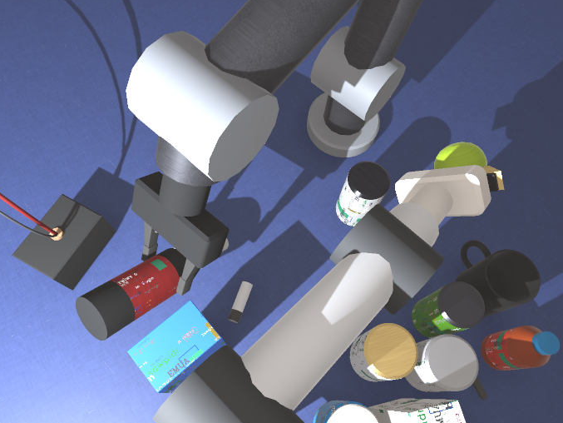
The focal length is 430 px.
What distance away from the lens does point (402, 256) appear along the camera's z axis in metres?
0.410

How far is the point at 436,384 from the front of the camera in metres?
0.569

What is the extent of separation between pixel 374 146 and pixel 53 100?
2.036ft

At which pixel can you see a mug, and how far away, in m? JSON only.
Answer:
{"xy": [501, 276], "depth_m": 0.712}

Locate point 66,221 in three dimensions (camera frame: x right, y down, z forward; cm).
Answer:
(-32.9, 1.5, 66.7)

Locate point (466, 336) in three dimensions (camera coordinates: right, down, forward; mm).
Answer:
(301, 204, 697)

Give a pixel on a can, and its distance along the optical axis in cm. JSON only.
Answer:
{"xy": [444, 365], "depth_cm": 57.2}

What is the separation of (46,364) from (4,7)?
743mm

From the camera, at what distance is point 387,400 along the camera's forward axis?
25.73 inches

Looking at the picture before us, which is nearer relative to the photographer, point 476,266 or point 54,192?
point 476,266

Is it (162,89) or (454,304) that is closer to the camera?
(162,89)

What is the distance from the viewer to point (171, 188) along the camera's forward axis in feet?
1.569

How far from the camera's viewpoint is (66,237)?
0.656 metres

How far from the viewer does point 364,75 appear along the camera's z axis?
653 millimetres

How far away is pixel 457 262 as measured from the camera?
746mm

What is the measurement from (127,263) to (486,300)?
571mm

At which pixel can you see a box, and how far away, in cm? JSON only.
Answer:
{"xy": [175, 348], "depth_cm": 51.0}

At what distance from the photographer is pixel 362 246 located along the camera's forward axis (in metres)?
0.418

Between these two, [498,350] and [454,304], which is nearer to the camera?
[454,304]

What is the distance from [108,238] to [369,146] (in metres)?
0.496
